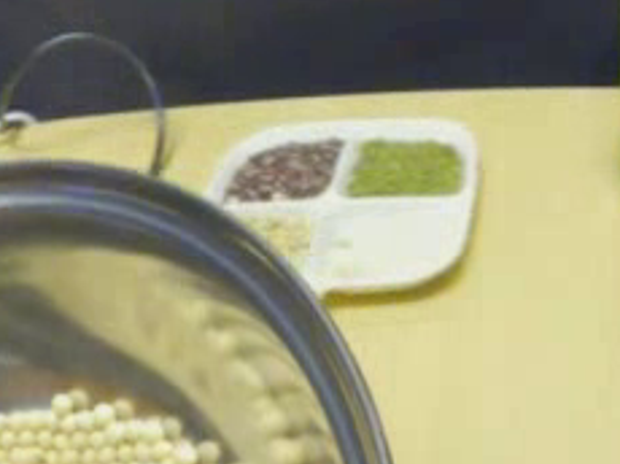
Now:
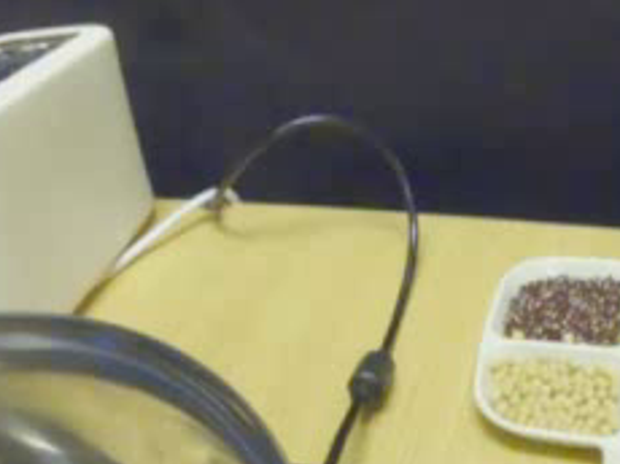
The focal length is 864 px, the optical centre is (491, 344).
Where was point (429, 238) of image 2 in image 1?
[176, 128]
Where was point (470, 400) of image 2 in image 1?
hidden
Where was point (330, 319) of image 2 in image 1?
hidden
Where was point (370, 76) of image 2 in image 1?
out of view
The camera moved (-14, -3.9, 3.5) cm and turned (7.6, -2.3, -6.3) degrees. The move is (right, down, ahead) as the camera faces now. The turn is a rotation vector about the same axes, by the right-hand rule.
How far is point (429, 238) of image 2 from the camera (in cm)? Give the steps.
In image 1: (176, 128)
Lens distortion: too large to triangulate
Estimated depth: about 57.4 cm
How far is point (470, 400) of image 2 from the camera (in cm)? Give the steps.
In image 1: hidden, so can't triangulate
Estimated depth: about 44.7 cm
